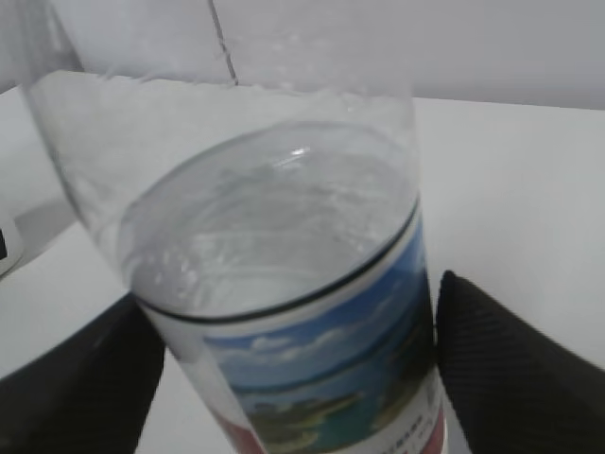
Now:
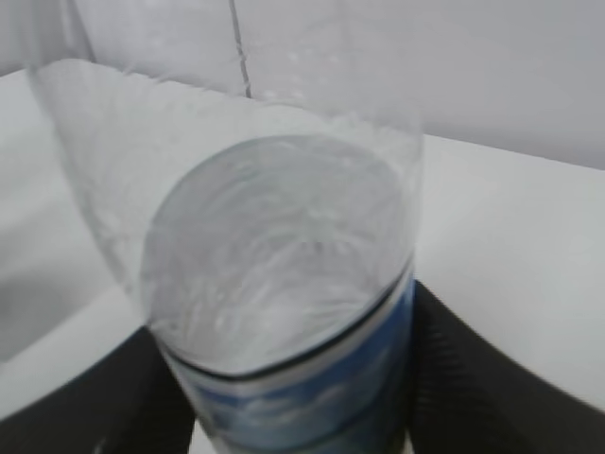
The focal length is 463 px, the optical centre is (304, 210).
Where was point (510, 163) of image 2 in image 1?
[499, 119]
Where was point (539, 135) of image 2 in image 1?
[524, 89]
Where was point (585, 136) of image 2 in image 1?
[568, 84]
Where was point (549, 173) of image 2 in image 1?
[536, 124]
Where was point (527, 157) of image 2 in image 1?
[514, 111]
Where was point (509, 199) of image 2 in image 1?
[499, 152]
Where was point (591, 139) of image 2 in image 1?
[574, 86]
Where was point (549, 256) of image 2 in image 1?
[539, 200]
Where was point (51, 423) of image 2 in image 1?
on the gripper
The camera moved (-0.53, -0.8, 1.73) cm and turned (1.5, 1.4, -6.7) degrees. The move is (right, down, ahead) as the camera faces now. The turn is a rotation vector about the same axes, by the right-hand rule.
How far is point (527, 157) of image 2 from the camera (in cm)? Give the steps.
Match in image 1: (514, 111)
Lens distortion: small
With the camera's turn undone = (514, 111) rotated by (-1.5, -1.4, 6.7) degrees = (509, 149)
Parallax in x = 509 − 527 = -18 px
Pixels from centre = 509 − 304 = 205 px
Depth = (focal length × move right − pixels from centre × move ahead) ÷ parallax = (463 × (-0.53) − 205 × 1.73) ÷ (-18) = (-245.39 − 354.65) ÷ (-18) = -600.04 ÷ (-18) = 33.3 cm
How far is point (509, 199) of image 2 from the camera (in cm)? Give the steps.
Match in image 1: (499, 152)
Lens distortion: small
With the camera's turn undone = (499, 152) rotated by (-1.5, -1.4, 6.7) degrees = (490, 187)
Parallax in x = 490 − 509 = -19 px
Pixels from centre = 490 − 304 = 186 px
Depth = (focal length × move right − pixels from centre × move ahead) ÷ parallax = (463 × (-0.53) − 186 × 1.73) ÷ (-19) = (-245.39 − 321.78) ÷ (-19) = -567.17 ÷ (-19) = 29.9 cm
